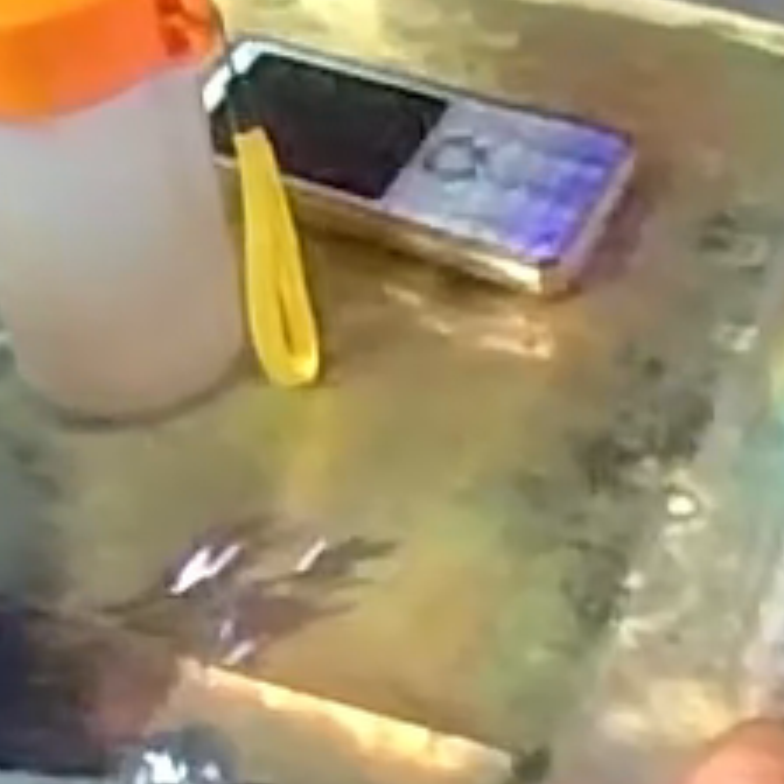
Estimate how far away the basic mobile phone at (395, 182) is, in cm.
55.8
